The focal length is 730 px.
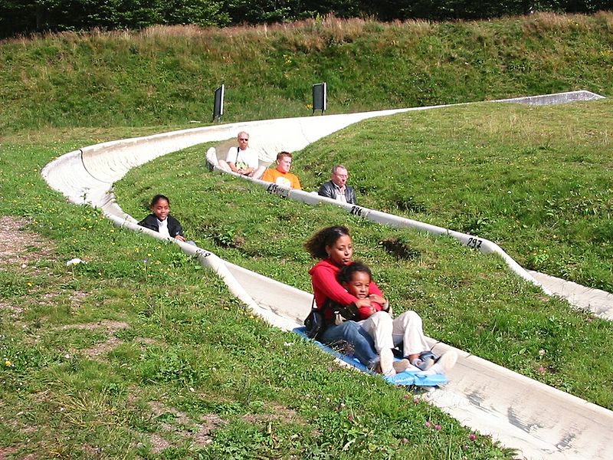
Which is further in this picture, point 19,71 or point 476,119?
point 19,71

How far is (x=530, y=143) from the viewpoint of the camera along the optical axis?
13.8 m

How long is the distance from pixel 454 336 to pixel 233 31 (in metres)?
31.1

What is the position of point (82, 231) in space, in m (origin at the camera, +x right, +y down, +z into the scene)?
(-2.65, 0.02, 8.59)

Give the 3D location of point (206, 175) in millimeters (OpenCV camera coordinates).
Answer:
(-2009, -1101, 14609)

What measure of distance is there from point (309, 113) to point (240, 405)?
2593 cm

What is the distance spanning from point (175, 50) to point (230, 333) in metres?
30.2

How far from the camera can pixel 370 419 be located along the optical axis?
4.41 metres

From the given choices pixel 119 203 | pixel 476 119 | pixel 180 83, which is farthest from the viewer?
pixel 180 83

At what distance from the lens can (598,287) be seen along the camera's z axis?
854 centimetres

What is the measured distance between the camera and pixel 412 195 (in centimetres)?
1219

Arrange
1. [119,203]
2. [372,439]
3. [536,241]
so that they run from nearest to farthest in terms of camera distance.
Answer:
[372,439] → [536,241] → [119,203]

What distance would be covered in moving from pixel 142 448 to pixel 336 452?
1.03 meters

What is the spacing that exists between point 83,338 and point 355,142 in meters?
12.3

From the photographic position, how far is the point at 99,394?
4250 mm

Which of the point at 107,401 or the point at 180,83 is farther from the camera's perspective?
the point at 180,83

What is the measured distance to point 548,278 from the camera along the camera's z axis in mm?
9016

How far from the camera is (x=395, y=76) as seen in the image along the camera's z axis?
108 feet

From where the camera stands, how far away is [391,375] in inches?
217

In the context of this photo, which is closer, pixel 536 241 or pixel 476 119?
pixel 536 241

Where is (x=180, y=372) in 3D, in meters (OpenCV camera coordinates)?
(-0.82, 0.92, 4.73)

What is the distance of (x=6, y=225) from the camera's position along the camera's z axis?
355 inches

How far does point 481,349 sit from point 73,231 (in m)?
4.90
